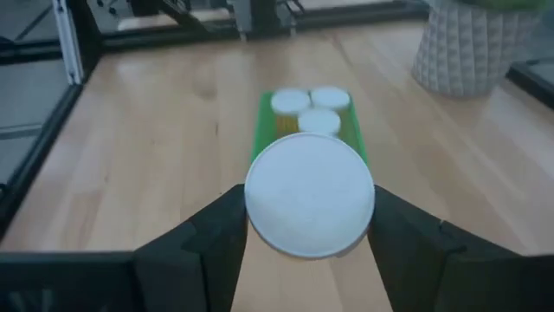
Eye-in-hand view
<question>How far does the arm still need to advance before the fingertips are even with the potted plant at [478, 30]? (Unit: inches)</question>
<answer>About 11.9 in.</answer>
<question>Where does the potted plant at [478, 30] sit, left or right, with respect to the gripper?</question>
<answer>Right.</answer>
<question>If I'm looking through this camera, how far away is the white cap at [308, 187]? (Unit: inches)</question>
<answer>About 3.9 in.</answer>
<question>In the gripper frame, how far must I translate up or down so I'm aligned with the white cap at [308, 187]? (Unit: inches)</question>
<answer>0.4 in up.</answer>
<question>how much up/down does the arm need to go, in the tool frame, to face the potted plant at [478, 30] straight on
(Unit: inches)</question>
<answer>3.2 in up.</answer>
